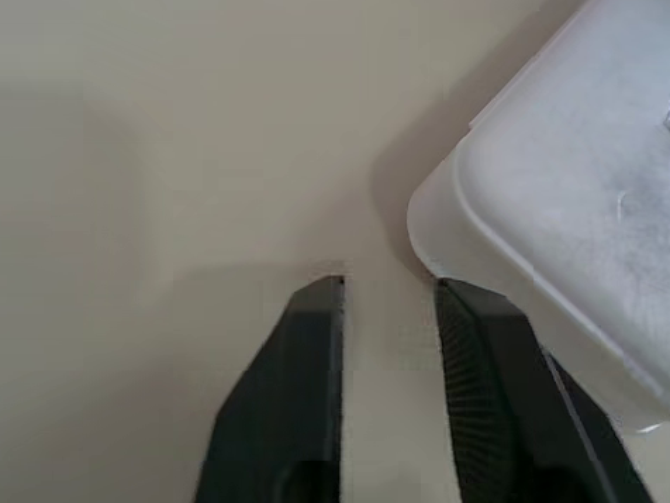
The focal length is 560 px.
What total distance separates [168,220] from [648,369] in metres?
0.103

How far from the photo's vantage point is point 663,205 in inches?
4.93

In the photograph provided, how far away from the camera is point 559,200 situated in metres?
0.115

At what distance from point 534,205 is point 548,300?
0.065ft

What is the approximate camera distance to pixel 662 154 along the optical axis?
133 mm

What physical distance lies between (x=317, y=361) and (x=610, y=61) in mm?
119

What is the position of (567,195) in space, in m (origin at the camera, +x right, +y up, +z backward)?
(0.049, 0.012, -0.116)

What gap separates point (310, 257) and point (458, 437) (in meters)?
0.057

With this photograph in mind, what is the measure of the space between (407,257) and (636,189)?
0.055 meters

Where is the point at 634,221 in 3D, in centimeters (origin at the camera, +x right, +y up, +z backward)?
(6.6, 0.7, -12.0)

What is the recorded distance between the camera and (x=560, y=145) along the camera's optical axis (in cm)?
12.1

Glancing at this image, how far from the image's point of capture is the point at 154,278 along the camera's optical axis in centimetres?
11.0

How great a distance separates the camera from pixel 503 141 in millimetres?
117

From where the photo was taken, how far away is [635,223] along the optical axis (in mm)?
120

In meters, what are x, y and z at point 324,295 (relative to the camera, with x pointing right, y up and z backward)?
(-0.002, -0.007, -0.089)

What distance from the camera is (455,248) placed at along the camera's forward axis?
0.119 meters

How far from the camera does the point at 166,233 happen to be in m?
0.115
